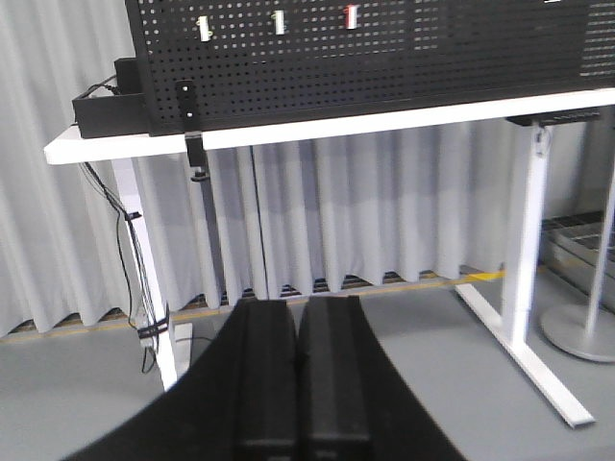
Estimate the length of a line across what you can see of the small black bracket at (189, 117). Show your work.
Real span: about 17.9 cm
Edges: (183, 81), (200, 180)
Span in pixels = sqrt((200 - 183)^2 + (180 - 81)^2) = 100 px
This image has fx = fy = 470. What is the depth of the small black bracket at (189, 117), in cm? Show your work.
Distance = focal length * real span / span in pixels = 470 * 17.9 / 100 = 84.1 cm
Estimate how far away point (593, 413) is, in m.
1.259
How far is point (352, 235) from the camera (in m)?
1.819
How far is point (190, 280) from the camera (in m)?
1.800
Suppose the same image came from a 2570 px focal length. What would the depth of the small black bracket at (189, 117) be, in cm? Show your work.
Distance = focal length * real span / span in pixels = 2570 * 17.9 / 100 = 460.0 cm
